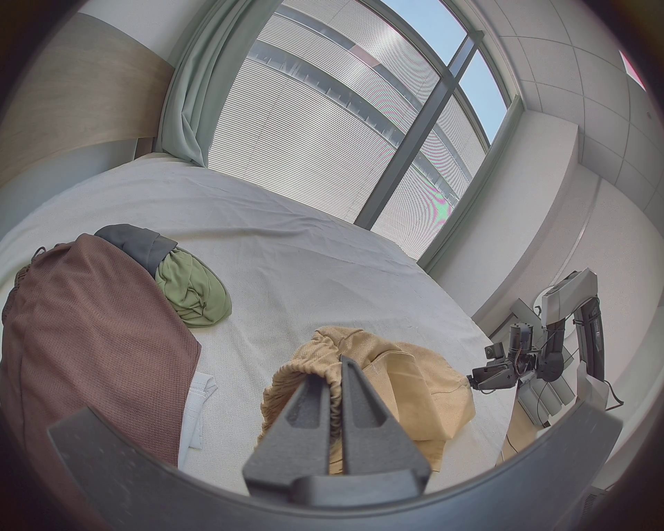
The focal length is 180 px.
For point (217, 186) versus point (270, 259), the deeper object is point (217, 186).
Looking through the camera, point (476, 197) is about 1.560 m away.
Looking through the camera, point (224, 396) is about 0.160 m away.
The depth of point (424, 325) is 0.540 m.
The distance between the lens and point (474, 145) is 1.356 m.
